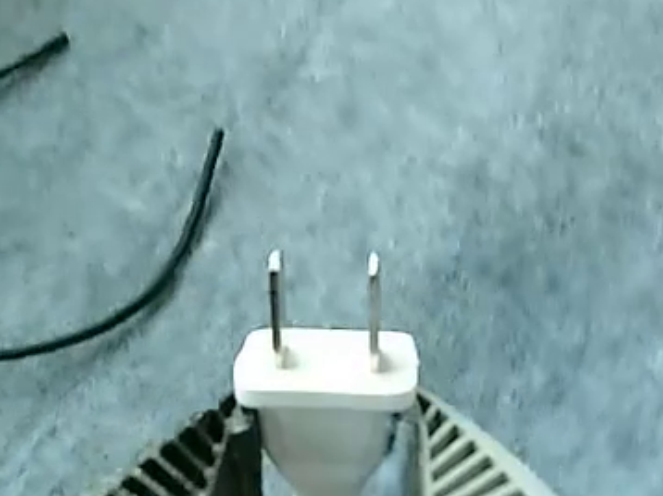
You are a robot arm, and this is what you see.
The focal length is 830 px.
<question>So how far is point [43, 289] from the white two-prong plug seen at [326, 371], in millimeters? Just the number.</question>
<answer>160</answer>
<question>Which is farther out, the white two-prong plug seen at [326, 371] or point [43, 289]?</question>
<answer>point [43, 289]</answer>
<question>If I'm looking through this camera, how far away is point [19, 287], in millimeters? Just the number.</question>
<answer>257</answer>
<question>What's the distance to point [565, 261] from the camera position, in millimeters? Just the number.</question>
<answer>236</answer>
